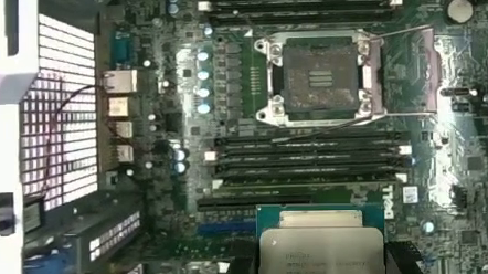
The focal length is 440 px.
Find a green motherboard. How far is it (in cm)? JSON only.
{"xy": [313, 85], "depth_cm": 34.9}
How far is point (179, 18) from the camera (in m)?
0.35
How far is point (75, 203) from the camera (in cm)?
27.7
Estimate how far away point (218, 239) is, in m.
0.34
